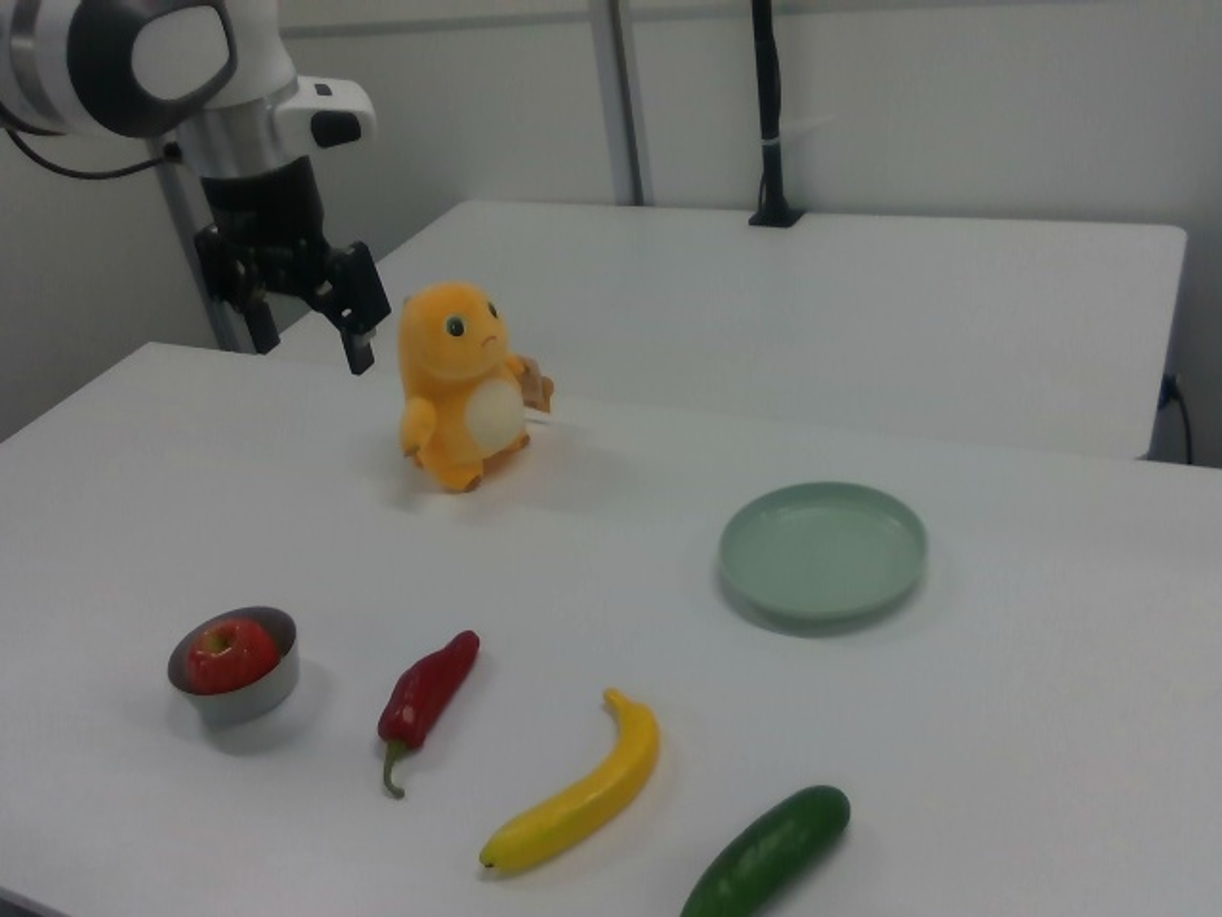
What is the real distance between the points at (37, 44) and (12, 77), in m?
0.031
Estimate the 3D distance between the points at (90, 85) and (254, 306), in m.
0.275
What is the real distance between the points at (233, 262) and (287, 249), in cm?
8.5
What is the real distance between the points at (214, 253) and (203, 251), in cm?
0.9
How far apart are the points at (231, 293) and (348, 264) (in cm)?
13.5
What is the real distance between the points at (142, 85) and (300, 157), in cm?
17.2
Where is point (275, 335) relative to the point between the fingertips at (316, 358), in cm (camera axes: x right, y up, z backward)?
-3.7, 2.0, -1.8
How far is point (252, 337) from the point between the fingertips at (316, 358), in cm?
5.2
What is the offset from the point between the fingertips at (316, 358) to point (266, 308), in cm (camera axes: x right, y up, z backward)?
-4.0, 3.9, -0.3
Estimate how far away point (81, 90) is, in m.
0.637
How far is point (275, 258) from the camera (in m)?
0.838
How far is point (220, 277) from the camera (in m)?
0.880
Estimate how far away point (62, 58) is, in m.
0.630
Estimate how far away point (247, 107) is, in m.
0.741
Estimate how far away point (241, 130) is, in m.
0.747
